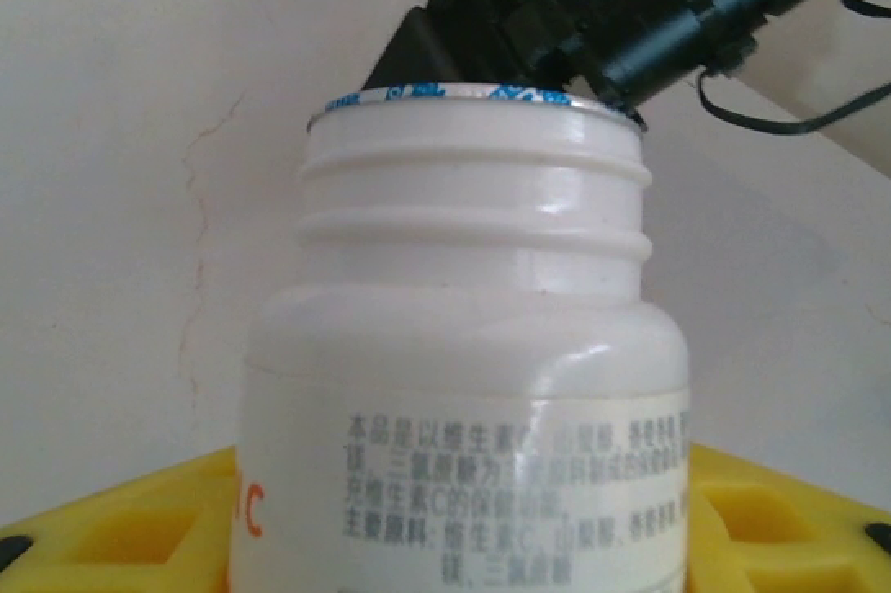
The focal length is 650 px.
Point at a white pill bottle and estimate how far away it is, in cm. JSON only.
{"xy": [465, 371], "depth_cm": 5.1}
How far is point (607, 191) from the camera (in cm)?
6.2
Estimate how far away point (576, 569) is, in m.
0.050
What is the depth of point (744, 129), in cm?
55.7
